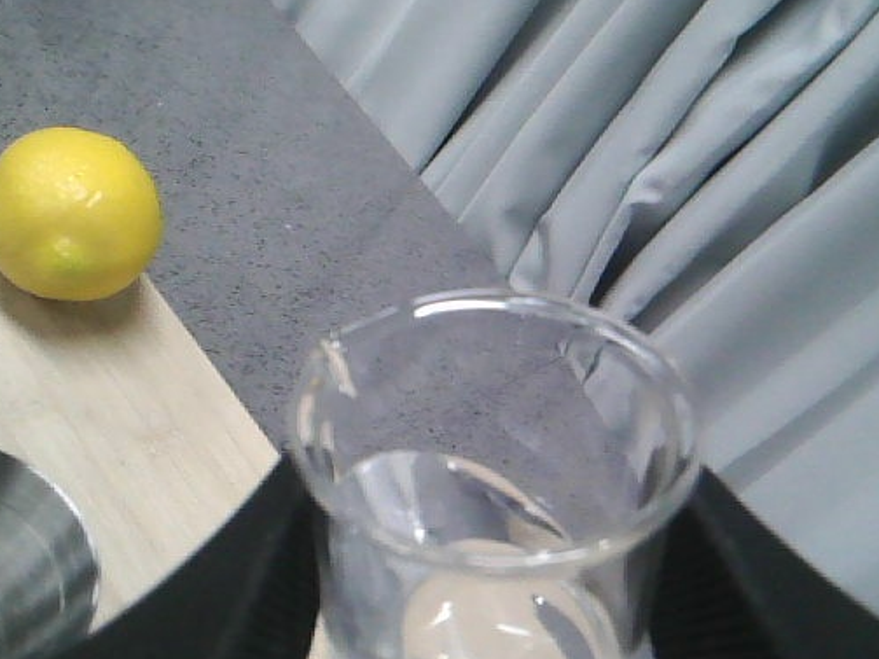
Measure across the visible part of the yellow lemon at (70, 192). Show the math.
Real span ≈ 6.8 cm
Edge pixels: (70, 128), (70, 299)
Span in the image = 299 − 128 = 171 px
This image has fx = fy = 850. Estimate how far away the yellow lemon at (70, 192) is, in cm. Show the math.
Depth = focal length × real span ÷ span in the image = 850 × 6.8 ÷ 171 = 33.8 cm
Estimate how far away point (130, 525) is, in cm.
30.9
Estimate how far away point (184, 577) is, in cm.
8.2
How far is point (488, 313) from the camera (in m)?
0.113
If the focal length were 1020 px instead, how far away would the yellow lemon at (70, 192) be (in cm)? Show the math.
Depth = focal length × real span ÷ span in the image = 1020 × 6.8 ÷ 171 = 40.6 cm
